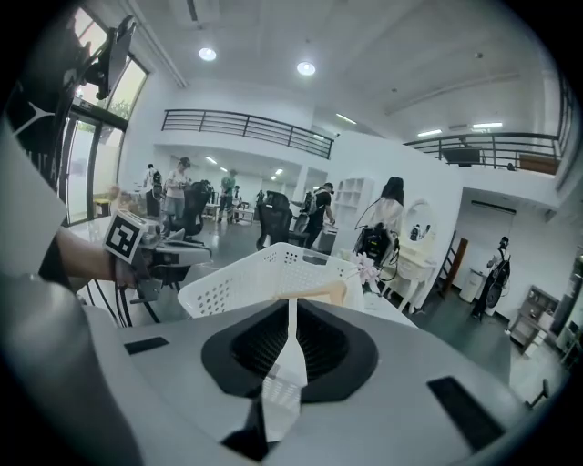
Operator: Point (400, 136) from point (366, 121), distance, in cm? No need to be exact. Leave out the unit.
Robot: 210
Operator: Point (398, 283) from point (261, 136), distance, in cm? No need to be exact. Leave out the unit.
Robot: 490
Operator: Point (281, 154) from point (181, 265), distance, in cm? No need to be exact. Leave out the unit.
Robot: 443
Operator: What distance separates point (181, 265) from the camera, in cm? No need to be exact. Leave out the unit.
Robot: 20
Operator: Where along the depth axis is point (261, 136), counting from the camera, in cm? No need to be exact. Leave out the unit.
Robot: 372
